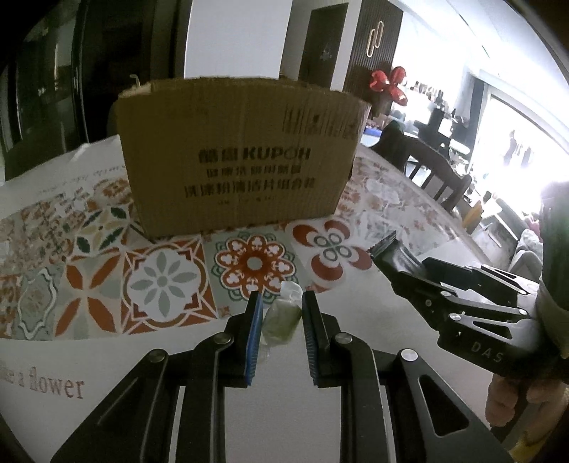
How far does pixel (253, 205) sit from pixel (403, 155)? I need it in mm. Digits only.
637
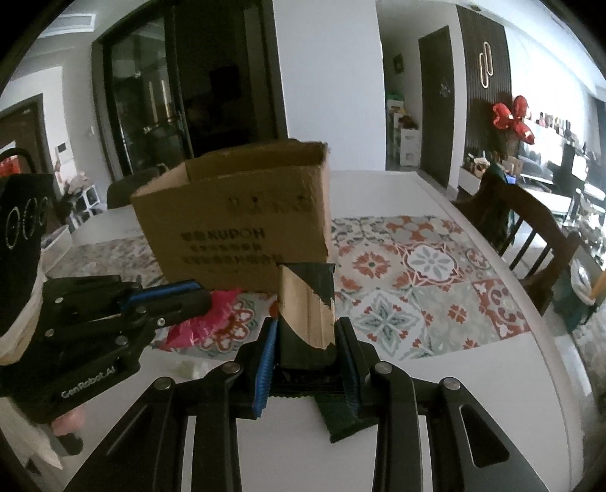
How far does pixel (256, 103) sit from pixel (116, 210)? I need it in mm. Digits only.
1102
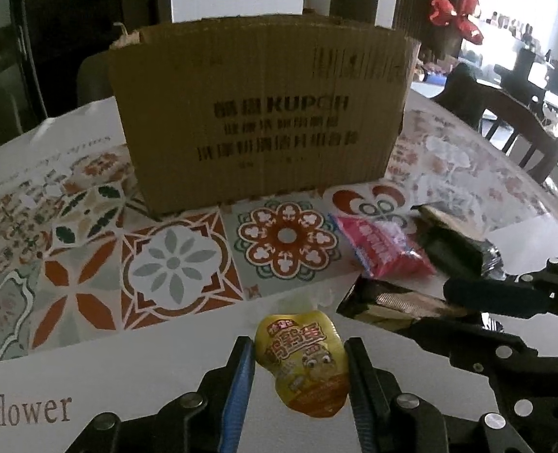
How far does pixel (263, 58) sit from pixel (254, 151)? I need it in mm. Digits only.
75
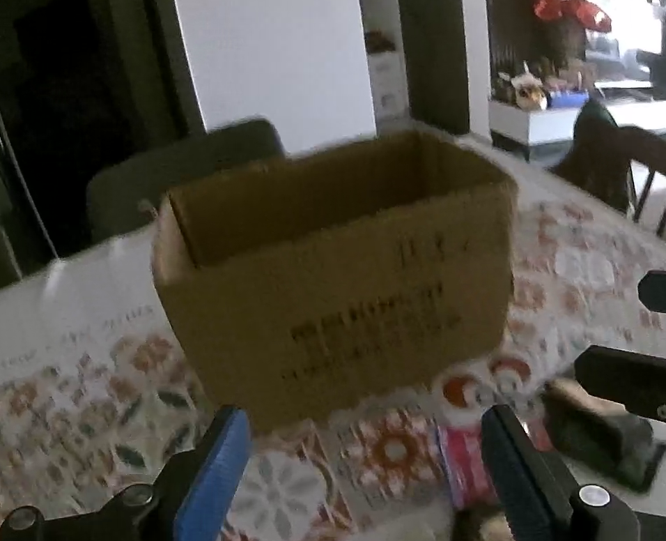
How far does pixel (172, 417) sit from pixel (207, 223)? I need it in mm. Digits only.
167
